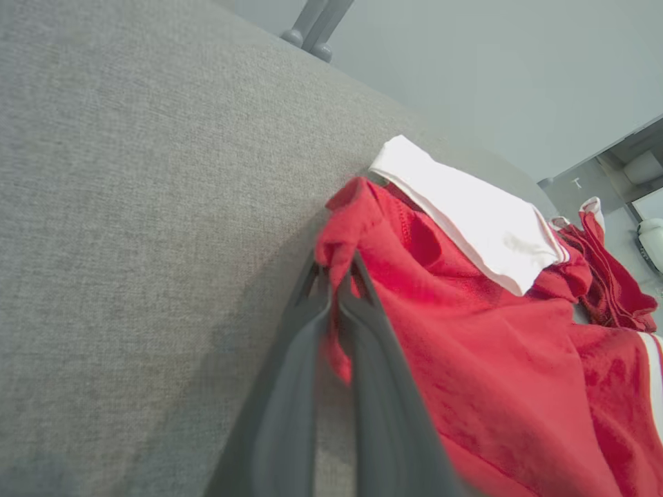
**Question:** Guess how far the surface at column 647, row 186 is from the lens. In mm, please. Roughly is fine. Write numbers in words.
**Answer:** Three thousand six hundred ninety-seven millimetres.

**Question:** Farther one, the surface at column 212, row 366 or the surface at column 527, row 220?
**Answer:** The surface at column 527, row 220.

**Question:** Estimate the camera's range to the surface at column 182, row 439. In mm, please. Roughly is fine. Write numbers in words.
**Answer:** One hundred fifteen millimetres.

